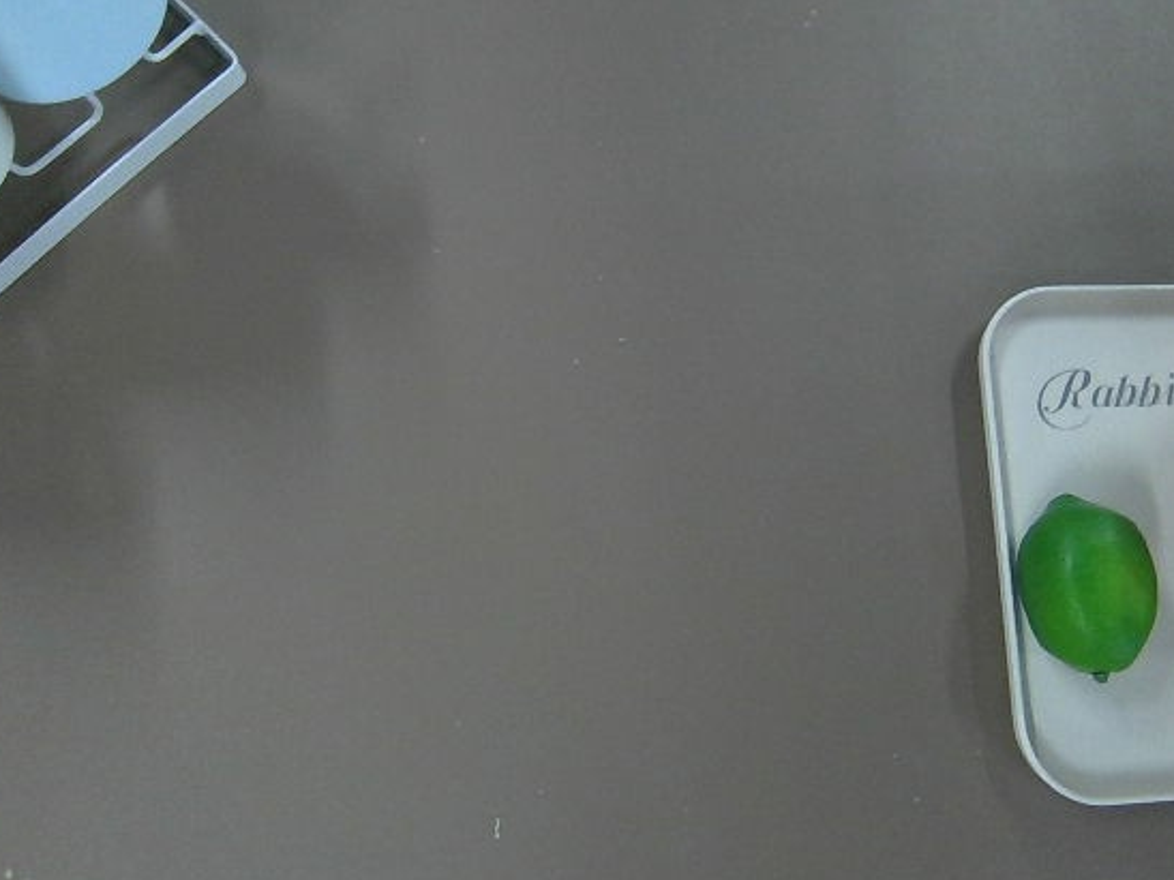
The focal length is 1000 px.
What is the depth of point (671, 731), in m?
0.409
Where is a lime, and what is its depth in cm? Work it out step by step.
Position in the image: (1087, 581)
Opposite edges: (1054, 656), (1120, 514)
Apparent size = √((1120 − 1054)² + (656 − 514)²) = 157 px
True size ≈ 6.2 cm
Depth = focal length × true size ÷ apparent size = 1000 × 6.2 ÷ 157 = 39.5 cm
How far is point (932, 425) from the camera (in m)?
0.441
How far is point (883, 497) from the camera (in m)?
0.433
